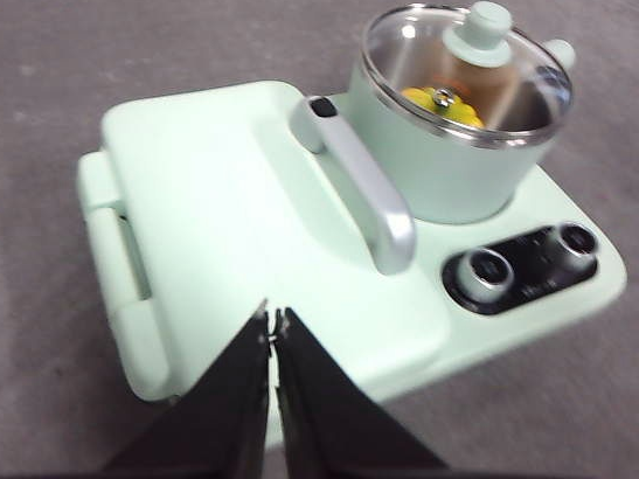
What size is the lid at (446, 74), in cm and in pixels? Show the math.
True size: about 15.3 cm
Edges: (367, 74), (567, 74)
Size in the image = 567 - 367 = 200 px
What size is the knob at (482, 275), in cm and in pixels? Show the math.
True size: about 3.8 cm
Edges: (464, 294), (502, 256)
Size in the image = sqrt((502 - 464)^2 + (294 - 256)^2) = 54 px
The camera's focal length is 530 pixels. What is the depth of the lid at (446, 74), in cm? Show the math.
Distance = focal length * true size / size in the image = 530 * 15.3 / 200 = 40.5 cm
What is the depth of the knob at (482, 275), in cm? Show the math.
Distance = focal length * true size / size in the image = 530 * 3.8 / 54 = 37.3 cm
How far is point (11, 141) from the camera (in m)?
0.479
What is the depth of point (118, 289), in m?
0.317
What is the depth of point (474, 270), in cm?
36.1
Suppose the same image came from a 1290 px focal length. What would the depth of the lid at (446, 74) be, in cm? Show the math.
Distance = focal length * true size / size in the image = 1290 * 15.3 / 200 = 98.7 cm
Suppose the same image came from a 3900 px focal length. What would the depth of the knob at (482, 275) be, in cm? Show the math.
Distance = focal length * true size / size in the image = 3900 * 3.8 / 54 = 274.4 cm
